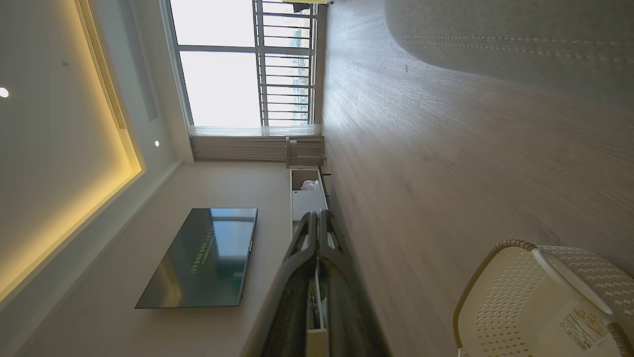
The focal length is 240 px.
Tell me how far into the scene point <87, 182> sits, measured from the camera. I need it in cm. 235.3 centimeters
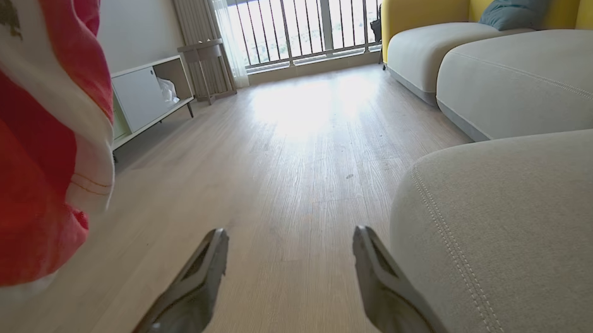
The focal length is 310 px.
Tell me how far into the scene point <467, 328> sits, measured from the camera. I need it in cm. 25.7 centimeters
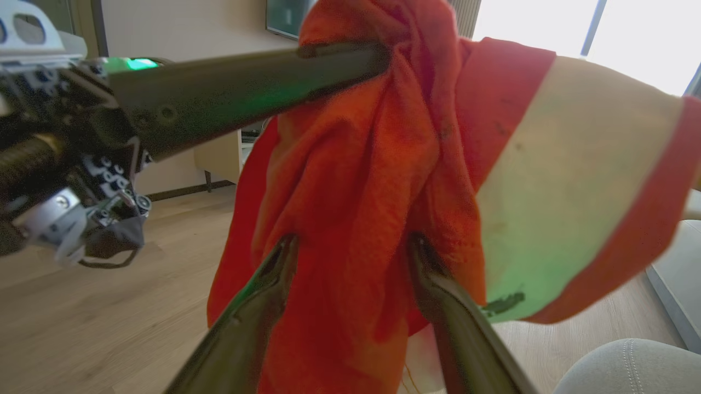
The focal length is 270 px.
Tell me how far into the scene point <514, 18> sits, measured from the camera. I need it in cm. 289.9 centimeters
